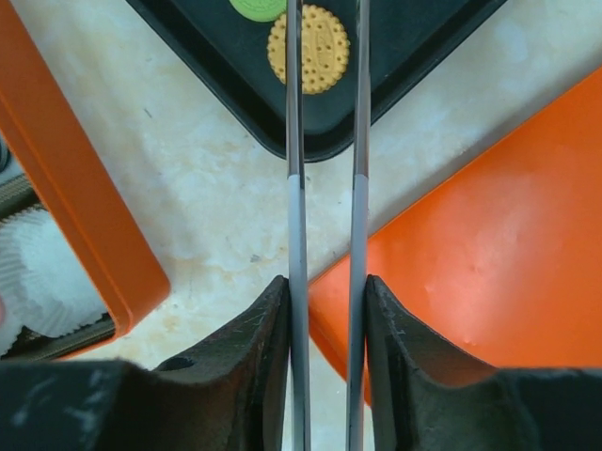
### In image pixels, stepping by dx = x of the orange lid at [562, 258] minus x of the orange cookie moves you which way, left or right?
right

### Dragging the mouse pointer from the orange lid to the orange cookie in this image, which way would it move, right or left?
left

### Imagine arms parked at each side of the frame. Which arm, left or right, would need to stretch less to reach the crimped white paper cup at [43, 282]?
left

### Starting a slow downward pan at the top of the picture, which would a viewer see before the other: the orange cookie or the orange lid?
the orange cookie

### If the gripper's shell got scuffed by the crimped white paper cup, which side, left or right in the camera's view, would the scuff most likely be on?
left

